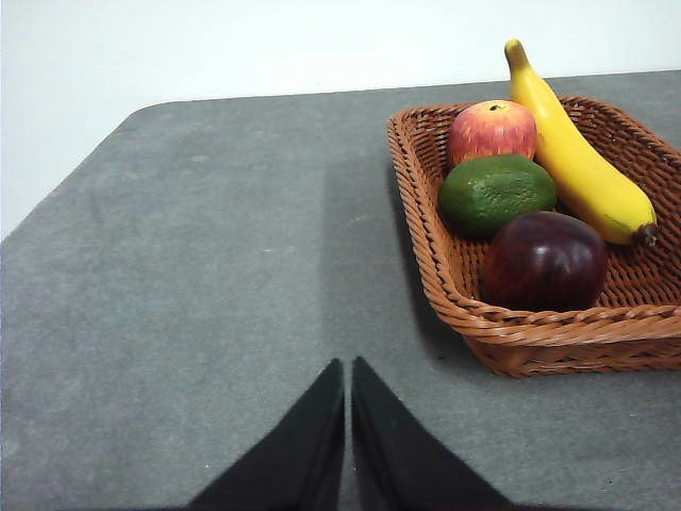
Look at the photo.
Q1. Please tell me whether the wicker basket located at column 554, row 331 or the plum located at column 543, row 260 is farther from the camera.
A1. the plum

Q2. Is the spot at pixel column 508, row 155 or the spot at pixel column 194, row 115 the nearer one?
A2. the spot at pixel column 508, row 155

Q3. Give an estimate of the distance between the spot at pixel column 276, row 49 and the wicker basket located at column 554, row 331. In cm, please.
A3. 57.8 cm

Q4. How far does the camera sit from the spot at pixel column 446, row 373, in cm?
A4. 26.4 cm

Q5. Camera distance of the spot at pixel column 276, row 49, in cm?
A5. 65.6 cm

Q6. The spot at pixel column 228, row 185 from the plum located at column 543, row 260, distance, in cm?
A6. 31.2 cm

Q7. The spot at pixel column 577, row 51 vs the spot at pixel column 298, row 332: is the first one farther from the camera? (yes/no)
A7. yes

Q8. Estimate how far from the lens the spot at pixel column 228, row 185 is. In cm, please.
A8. 46.3 cm

